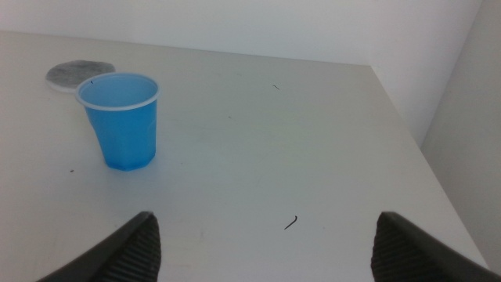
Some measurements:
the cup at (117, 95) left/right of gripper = Left.
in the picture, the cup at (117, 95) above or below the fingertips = Above.
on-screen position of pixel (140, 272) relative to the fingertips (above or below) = Below.
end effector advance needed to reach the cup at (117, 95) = 0.238 m.
